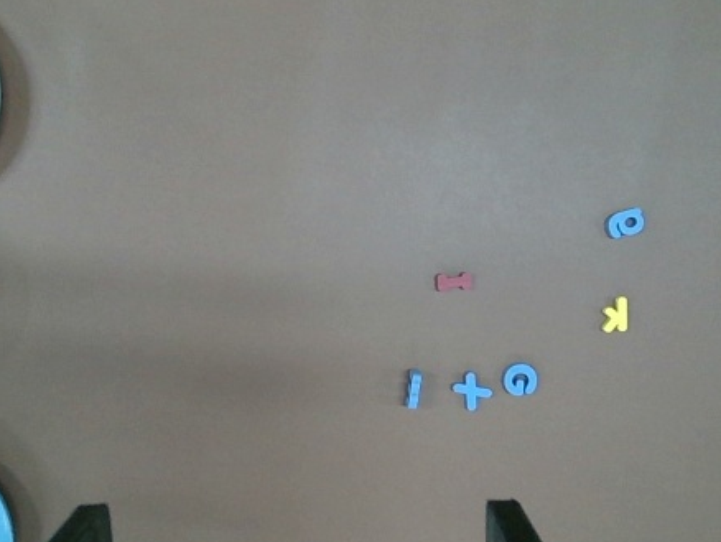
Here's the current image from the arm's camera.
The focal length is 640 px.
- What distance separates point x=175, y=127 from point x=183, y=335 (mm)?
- Straight line: 201 millimetres.
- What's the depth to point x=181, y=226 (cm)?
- 61.4 centimetres from the camera.
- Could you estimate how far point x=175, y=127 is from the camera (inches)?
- Depth: 23.9 inches.
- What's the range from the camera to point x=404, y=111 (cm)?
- I'd say 60.5 centimetres.
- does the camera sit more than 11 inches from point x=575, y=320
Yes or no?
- Yes.
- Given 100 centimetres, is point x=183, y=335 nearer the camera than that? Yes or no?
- Yes.
